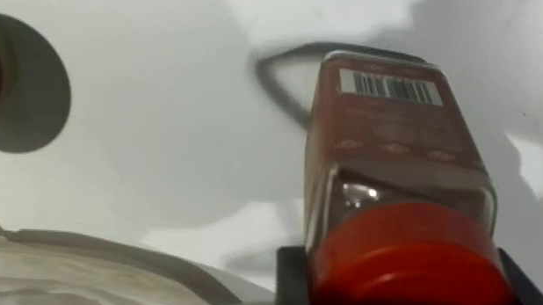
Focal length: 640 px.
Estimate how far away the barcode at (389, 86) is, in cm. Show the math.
Physical span ~ 2.7 cm
Edges: (340, 80), (439, 94)
Apparent span = sqrt((439 - 340)**2 + (94 - 80)**2) = 100 px
Depth = focal length * physical span / apparent span = 640 * 2.7 / 100 = 17.3 cm
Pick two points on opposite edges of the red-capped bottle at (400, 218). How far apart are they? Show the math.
Physical span ~ 4.4 cm
Edges: (306, 225), (495, 211)
Apparent span = sqrt((495 - 306)**2 + (225 - 211)**2) = 190 px
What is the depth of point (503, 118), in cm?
22.8
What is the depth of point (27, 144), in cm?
25.2
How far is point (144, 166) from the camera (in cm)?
25.1
